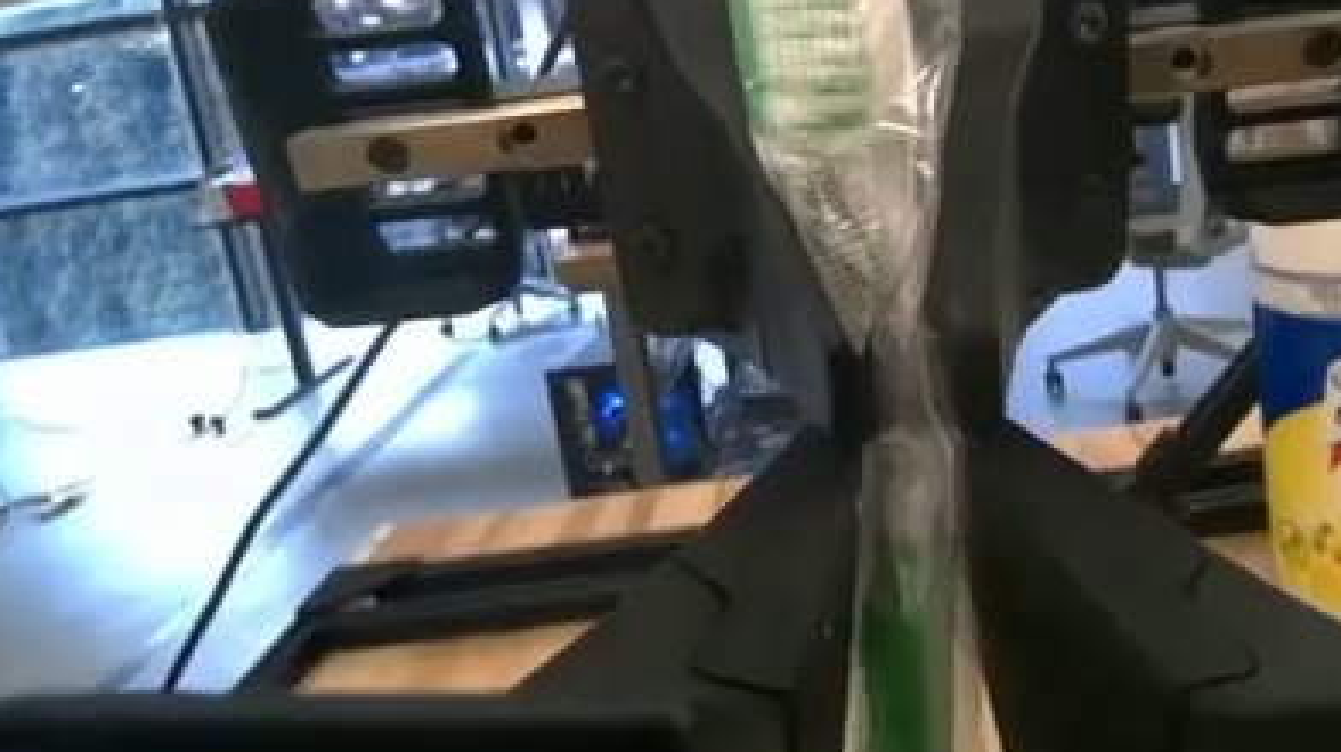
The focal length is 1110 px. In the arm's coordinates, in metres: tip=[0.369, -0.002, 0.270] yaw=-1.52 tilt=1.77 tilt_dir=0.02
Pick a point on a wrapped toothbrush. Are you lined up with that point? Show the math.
Wrapped toothbrush: at (860, 309)
Where the gripper would land if lowered vertically: (916, 446)
Gap right in the image ≈ -0.003 m
Gap up in the image ≈ -0.005 m (as if seen from straight overhead; perspective puts the point's pixel above the landing spot)
Image right, in the arm's axes = (cos(yaw), sin(yaw)) = (cos(-1.52), sin(-1.52)) = (0.051, -0.999)
Image up, in the arm's axes = (-sin(yaw), cos(yaw)) = (0.999, 0.051)
Move = gap right × image right + gap up × image up = -0.003 × (0.051, -0.999) + (-0.005) × (0.999, 0.051) = (-0.005, 0.003) m
New position = tip + move = (0.369, -0.002) + (-0.005, 0.003) = (0.364, 0.001) m
Distance to move = √((-0.005)² + 0.003²) = 0.006 m
Lined up (within 0.02 m)? 0.006 < 0.02, so yes
